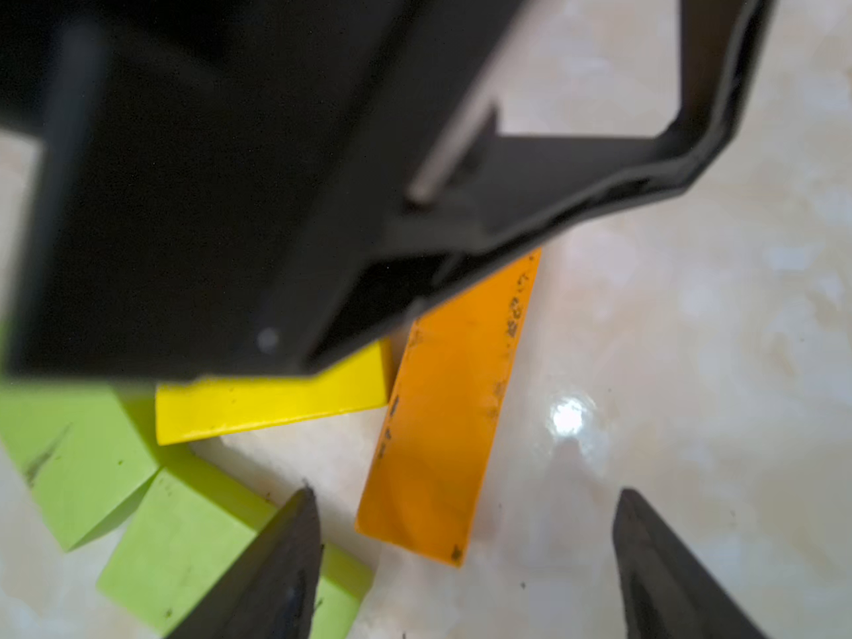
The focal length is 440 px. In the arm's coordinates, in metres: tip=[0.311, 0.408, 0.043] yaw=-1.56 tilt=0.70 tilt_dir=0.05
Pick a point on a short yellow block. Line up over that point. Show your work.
Short yellow block: pixel (215, 407)
Where the gripper would land: (478, 506)
Gap right in the image ≈ -0.069 m
Gap up in the image ≈ 0.022 m
Image right, in the arm's axes = (cos(yaw), sin(yaw)) = (cos(-1.56), sin(-1.56)) = (0.011, -1.000)
Image up, in the arm's axes = (-sin(yaw), cos(yaw)) = (1.000, 0.011)
Move = gap right * image right + gap up * image up = -0.069 * (0.011, -1.000) + 0.022 * (1.000, 0.011) = (0.021, 0.069) m
Target = tip + move = (0.311, 0.408) + (0.021, 0.069) = (0.332, 0.477) m
Length of the move = sqrt(0.021^2 + 0.069^2) = 0.072 m
Lined up already (within 0.02 m)? 0.072 >= 0.02, so no
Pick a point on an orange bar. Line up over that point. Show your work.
Orange bar: pixel (418, 503)
Where the gripper would land: (478, 506)
Gap right in the image ≈ -0.015 m
Gap up in the image ≈ 0.000 m
Image right, in the arm's axes = (cos(yaw), sin(yaw)) = (cos(-1.56), sin(-1.56)) = (0.011, -1.000)
Image up, in the arm's axes = (-sin(yaw), cos(yaw)) = (1.000, 0.011)
Move = gap right * image right + gap up * image up = -0.015 * (0.011, -1.000) + 0.000 * (1.000, 0.011) = (0.000, 0.015) m
Target = tip + move = (0.311, 0.408) + (0.000, 0.015) = (0.311, 0.423) m
Length of the move = sqrt(0.000^2 + 0.015^2) = 0.015 m
Lined up already (within 0.02 m)? 0.015 < 0.02, so yes
